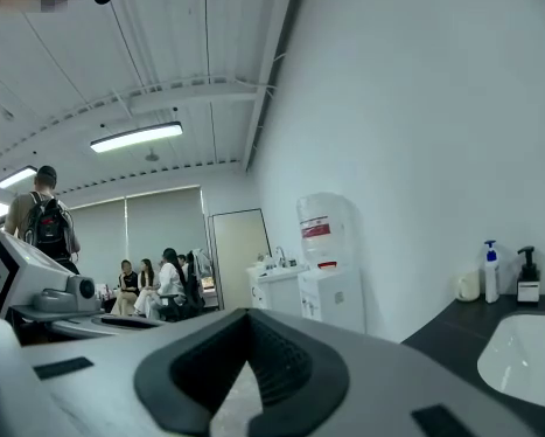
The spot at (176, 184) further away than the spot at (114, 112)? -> Yes
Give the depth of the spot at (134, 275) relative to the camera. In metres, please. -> About 2.65 m from the camera.
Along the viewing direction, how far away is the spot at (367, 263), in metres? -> 0.95 m.
